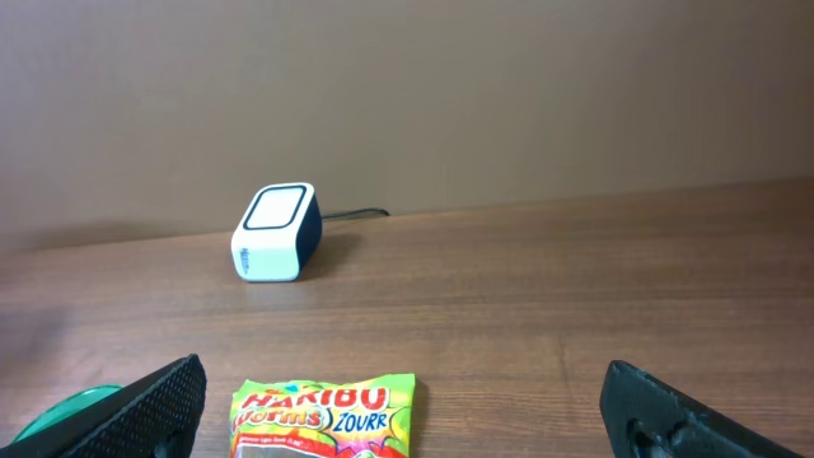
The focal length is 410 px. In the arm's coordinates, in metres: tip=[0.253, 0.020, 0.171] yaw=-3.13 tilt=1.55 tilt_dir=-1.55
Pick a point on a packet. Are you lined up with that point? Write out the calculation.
Packet: at (298, 417)
Spot straight below the gripper: below the picture
Offset right in the picture ≈ -0.095 m
Offset up in the picture ≈ 0.123 m
Picture right, in the arm's axes = (cos(yaw), sin(yaw)) = (cos(-3.13), sin(-3.13)) = (-1.000, -0.012)
Picture up, in the arm's axes = (-sin(yaw), cos(yaw)) = (0.012, -1.000)
Move = offset right × picture right + offset up × picture up = -0.095 × (-1.000, -0.012) + 0.123 × (0.012, -1.000) = (0.096, -0.122) m
New position = tip + move = (0.253, 0.020) + (0.096, -0.122) = (0.349, -0.102) m
Length of the move = √(0.096² + (-0.122)²) = 0.155 m
Lined up (within 0.02 m)? 0.155 ≥ 0.02, so no
